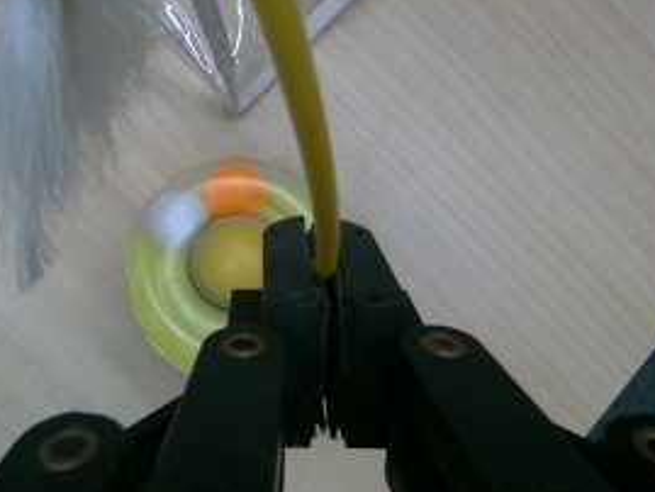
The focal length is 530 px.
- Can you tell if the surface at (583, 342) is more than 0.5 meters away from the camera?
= Nope
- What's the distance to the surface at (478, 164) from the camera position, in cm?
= 30.6
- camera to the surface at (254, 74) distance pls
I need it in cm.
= 27.4
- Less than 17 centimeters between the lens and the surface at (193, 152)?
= Nope
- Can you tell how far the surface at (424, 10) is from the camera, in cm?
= 30.4
